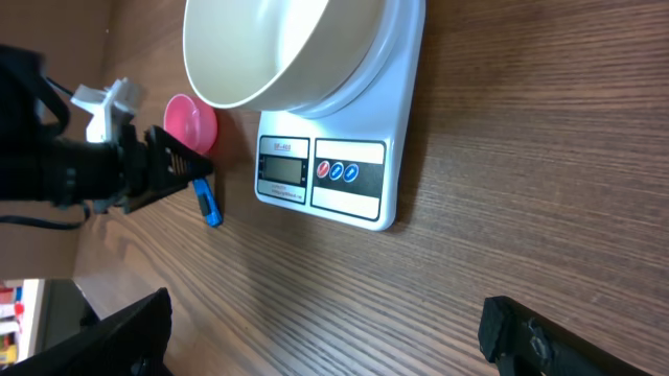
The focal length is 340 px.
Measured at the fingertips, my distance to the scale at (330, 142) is 7 in.
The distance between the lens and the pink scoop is 16 in.
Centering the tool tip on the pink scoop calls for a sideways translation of 7 in left.
